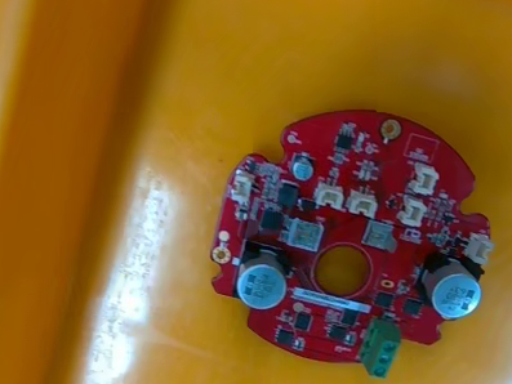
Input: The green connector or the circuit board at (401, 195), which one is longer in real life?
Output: the circuit board
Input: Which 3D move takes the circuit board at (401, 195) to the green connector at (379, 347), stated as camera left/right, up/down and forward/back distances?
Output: 0.5 centimeters left / 5.1 centimeters down / 0.8 centimeters forward
